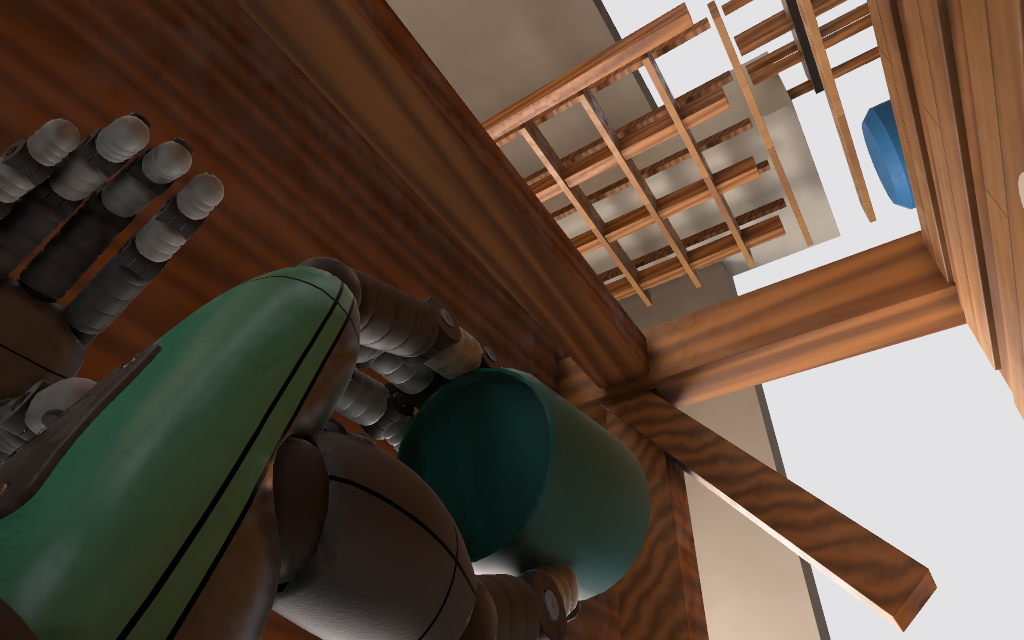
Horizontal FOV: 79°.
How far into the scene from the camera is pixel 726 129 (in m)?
3.032

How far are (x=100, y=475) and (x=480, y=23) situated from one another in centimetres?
349.6

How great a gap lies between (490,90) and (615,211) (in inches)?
38.66

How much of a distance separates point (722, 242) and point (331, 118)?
2.839m

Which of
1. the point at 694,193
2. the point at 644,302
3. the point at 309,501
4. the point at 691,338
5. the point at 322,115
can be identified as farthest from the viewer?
the point at 644,302

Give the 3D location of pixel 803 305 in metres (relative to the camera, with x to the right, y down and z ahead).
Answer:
(0.466, -0.023, 0.990)

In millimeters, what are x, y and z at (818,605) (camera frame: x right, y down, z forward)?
(1285, 1197, 2597)

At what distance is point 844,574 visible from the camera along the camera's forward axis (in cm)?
75.6

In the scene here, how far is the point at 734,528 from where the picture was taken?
9.299 feet

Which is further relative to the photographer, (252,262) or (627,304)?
(627,304)

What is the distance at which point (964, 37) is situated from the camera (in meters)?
0.469

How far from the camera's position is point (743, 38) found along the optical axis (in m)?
3.113

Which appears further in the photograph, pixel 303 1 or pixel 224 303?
pixel 303 1

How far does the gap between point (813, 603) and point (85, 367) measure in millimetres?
2803

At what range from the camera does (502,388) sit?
18.5 centimetres

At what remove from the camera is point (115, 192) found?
260 mm

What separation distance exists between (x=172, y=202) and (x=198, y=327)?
18.1 cm

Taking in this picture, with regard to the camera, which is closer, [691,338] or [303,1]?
[303,1]

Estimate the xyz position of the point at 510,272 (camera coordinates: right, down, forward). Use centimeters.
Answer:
(-0.2, -7.0, 92.0)

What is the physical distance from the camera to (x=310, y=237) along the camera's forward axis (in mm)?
743

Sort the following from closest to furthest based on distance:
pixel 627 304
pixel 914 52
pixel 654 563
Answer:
1. pixel 914 52
2. pixel 654 563
3. pixel 627 304

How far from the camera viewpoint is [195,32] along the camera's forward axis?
2.296 ft

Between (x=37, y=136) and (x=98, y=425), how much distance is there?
0.210 m
